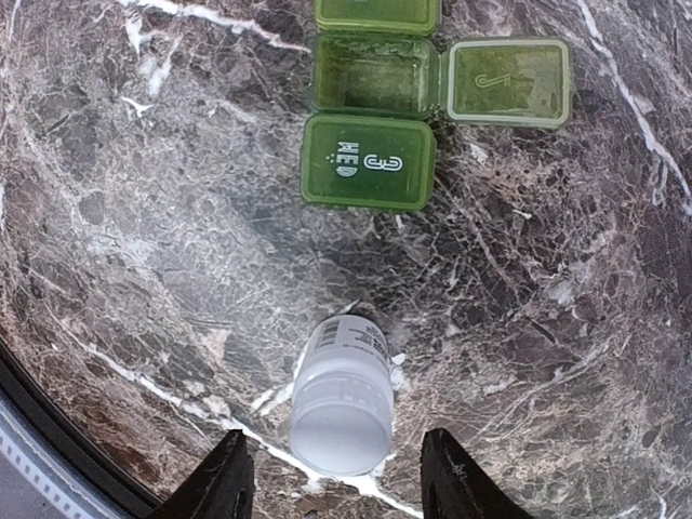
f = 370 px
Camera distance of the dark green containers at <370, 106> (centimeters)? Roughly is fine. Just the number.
12
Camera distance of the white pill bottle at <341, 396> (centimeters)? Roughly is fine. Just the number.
9
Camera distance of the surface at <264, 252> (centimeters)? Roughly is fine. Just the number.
14
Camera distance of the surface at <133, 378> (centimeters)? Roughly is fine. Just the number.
16
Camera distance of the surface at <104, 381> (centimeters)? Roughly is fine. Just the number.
16
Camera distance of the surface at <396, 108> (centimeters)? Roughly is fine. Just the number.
11
